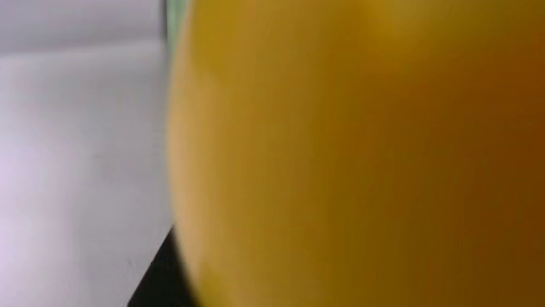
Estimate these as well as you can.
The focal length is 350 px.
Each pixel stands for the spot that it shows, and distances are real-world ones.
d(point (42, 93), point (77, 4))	4.0 cm.
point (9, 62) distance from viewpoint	14.4 cm.
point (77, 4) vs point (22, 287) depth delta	2.1 cm.
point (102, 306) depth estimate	12.5 cm.
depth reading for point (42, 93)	14.1 cm.
